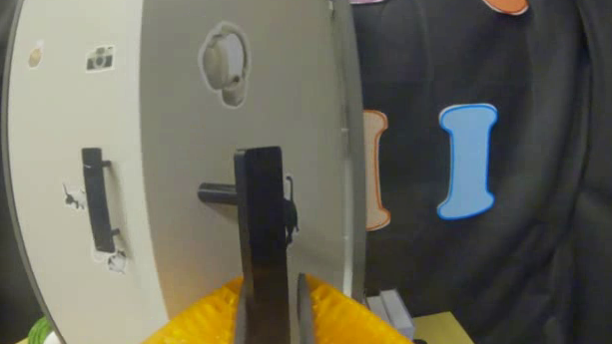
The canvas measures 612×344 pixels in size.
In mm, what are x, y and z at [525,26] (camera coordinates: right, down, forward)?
(520, -355, 531)

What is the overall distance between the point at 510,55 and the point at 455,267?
0.532 meters

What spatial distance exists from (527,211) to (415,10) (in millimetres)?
555

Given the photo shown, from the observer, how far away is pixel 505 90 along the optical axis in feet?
1.834

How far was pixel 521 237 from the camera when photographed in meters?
0.619

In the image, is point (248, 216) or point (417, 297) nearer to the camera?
point (248, 216)

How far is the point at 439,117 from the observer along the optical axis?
568 millimetres

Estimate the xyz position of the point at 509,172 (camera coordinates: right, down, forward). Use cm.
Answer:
(44.2, 1.1, 59.1)

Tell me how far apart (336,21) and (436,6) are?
41.0cm

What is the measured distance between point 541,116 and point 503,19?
10.14 inches

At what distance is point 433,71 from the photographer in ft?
1.803

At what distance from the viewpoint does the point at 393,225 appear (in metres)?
0.607

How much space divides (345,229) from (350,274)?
5.1cm

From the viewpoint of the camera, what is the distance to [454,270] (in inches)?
24.70

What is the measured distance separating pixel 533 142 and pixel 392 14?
0.441m

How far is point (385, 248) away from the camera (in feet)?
2.023

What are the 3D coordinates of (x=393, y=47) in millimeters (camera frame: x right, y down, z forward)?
(170, -258, 539)

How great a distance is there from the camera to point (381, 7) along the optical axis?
0.523 m

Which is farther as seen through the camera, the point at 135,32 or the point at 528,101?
the point at 528,101

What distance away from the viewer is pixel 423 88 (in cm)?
55.6
